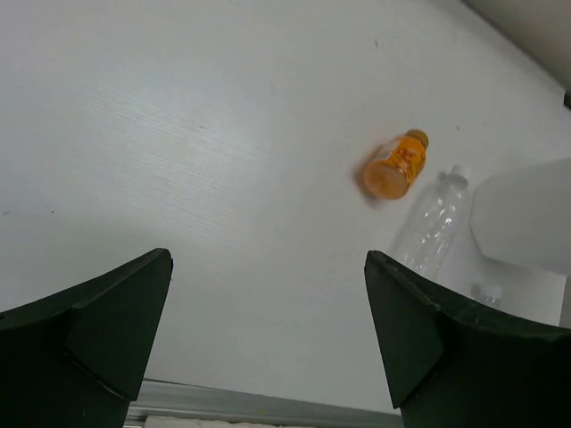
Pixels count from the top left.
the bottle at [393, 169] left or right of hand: right
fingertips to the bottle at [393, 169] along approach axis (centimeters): 25
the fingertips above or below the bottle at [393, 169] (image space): below
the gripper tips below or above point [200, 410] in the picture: above
